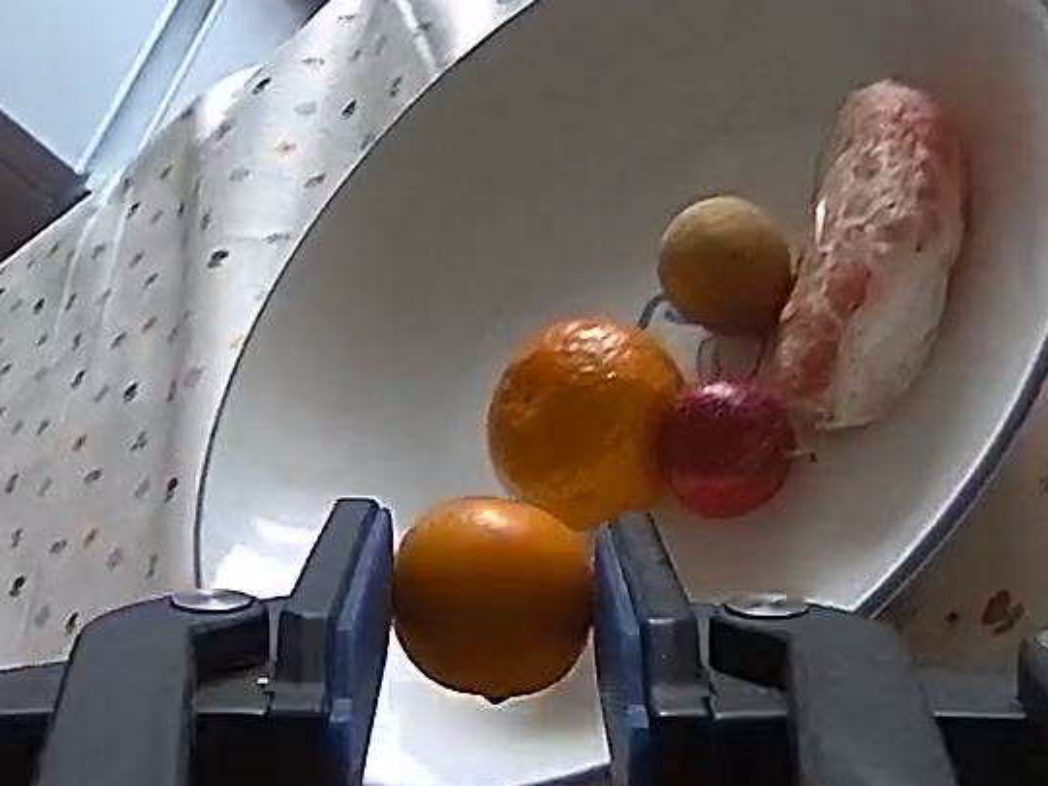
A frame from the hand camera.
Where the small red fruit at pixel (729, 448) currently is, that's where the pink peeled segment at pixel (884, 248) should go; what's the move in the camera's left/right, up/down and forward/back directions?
0.027m left, 0.034m down and 0.002m forward
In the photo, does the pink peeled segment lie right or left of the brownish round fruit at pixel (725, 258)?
Right
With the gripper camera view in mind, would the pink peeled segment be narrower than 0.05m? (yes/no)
Yes
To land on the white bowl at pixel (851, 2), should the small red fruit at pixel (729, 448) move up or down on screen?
Up
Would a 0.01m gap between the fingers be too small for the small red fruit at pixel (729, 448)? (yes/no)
Yes
